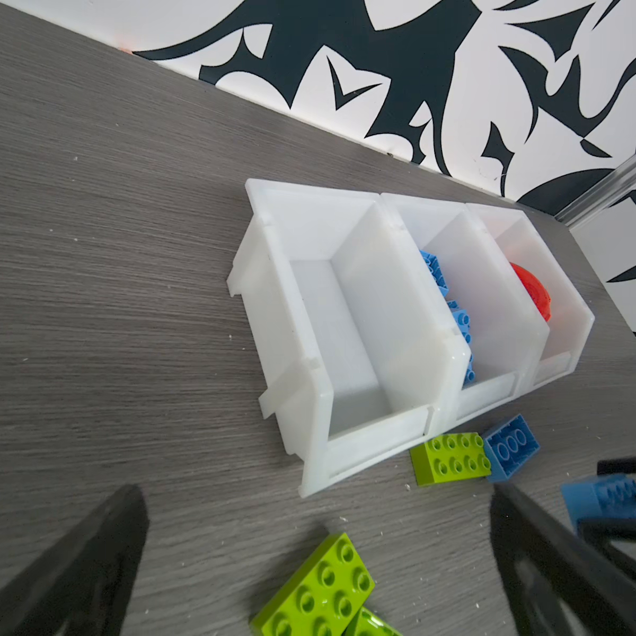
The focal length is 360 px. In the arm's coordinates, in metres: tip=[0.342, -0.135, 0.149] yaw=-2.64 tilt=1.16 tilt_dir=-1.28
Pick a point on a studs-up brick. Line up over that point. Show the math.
Studs-up brick: pixel (603, 495)
Spot straight below the gripper: (198, 552)
Offset right in the image ≈ 0.229 m
Offset up in the image ≈ 0.026 m
Image right, in the arm's axes = (cos(yaw), sin(yaw)) = (cos(-2.64), sin(-2.64)) = (-0.877, -0.481)
Image up, in the arm's axes = (-sin(yaw), cos(yaw)) = (0.481, -0.877)
Move = offset right × image right + offset up × image up = 0.229 × (-0.877, -0.481) + 0.026 × (0.481, -0.877) = (-0.188, -0.133) m
Target = tip + move = (0.342, -0.135) + (-0.188, -0.133) = (0.154, -0.268) m
Distance to move = √((-0.188)² + (-0.133)²) = 0.230 m
Lined up already (within 0.02 m)? 0.230 ≥ 0.02, so no
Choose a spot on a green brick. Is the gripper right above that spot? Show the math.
Green brick: pixel (451, 458)
Spot straight below the gripper: (198, 552)
Offset right in the image ≈ 0.177 m
Offset up in the image ≈ 0.059 m
Image right, in the arm's axes = (cos(yaw), sin(yaw)) = (cos(-2.64), sin(-2.64)) = (-0.877, -0.481)
Image up, in the arm's axes = (-sin(yaw), cos(yaw)) = (0.481, -0.877)
Move = offset right × image right + offset up × image up = 0.177 × (-0.877, -0.481) + 0.059 × (0.481, -0.877) = (-0.127, -0.137) m
Target = tip + move = (0.342, -0.135) + (-0.127, -0.137) = (0.215, -0.272) m
Distance to move = √((-0.127)² + (-0.137)²) = 0.187 m
Lined up (within 0.02 m)? 0.187 ≥ 0.02, so no
